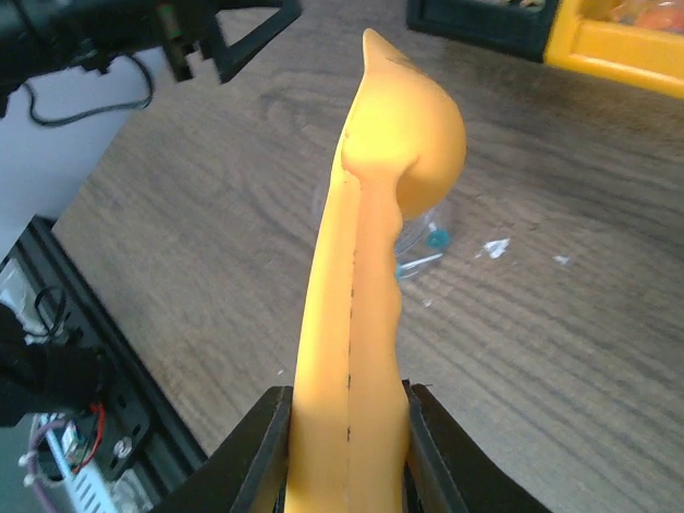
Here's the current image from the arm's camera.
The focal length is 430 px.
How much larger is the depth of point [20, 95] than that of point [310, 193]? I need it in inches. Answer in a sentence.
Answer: Point [20, 95] is more remote from the camera than point [310, 193] by 5.5 inches.
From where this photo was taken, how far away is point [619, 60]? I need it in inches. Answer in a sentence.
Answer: From the lens, point [619, 60] is about 9.8 inches away.
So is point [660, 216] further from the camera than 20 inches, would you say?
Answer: nope
